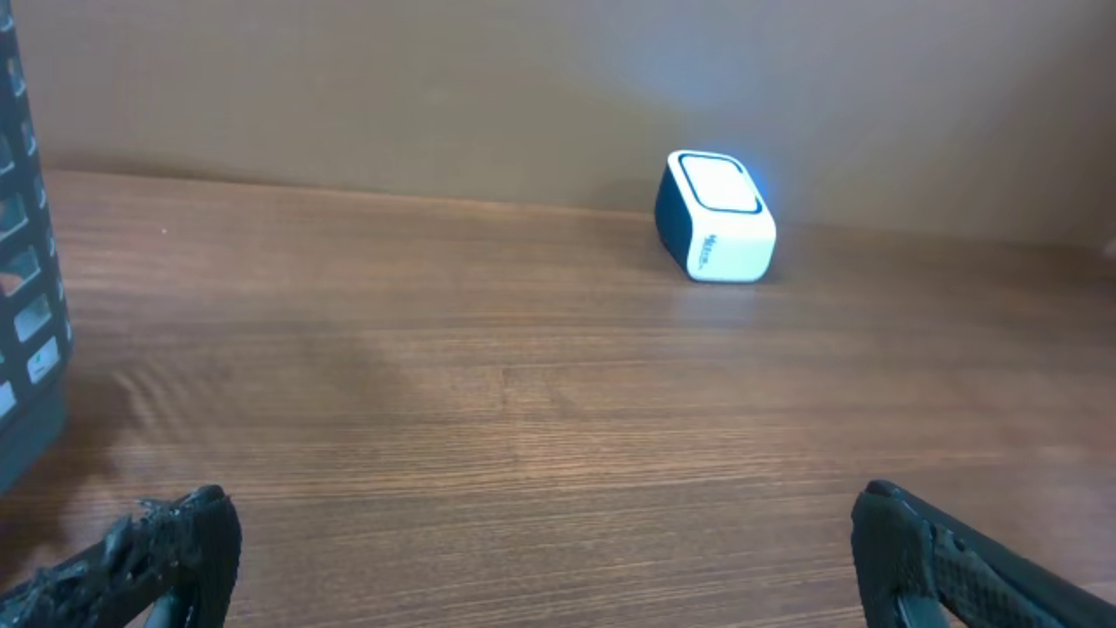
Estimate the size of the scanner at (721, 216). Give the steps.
Real size: about 11.4 cm
Opposite edges: (654, 213), (772, 220)
Size in pixels = sqrt((772 - 654)^2 + (220 - 213)^2) = 118 px
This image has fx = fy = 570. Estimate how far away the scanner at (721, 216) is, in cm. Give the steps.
Distance = focal length * real size / size in pixels = 570 * 11.4 / 118 = 55.1 cm
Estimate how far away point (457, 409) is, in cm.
34.1
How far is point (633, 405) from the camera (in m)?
0.37
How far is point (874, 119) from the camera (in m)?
0.64
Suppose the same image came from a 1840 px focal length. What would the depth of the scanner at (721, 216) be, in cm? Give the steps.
Distance = focal length * real size / size in pixels = 1840 * 11.4 / 118 = 177.8 cm
